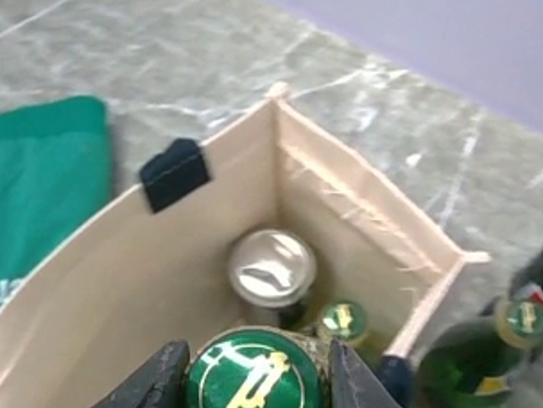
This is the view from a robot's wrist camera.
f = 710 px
Which is at less depth: the spot at (x=15, y=269) or the spot at (x=352, y=111)?
Answer:
the spot at (x=15, y=269)
Checking: how far is the spot at (x=163, y=237) from the spot at (x=110, y=244)? I need it in centimetres.
Answer:
4.1 centimeters
When you look at this picture and think about how far things are from the camera, which would you say is nearer, the spot at (x=163, y=237) or the spot at (x=454, y=237)?
Answer:
the spot at (x=163, y=237)
Give the depth of the spot at (x=110, y=244) relative to the camera. I need it in centimetres.
Answer:
38.0 centimeters
Say the depth of the spot at (x=187, y=190). I need it in centimetres.
Answer:
38.4 centimeters
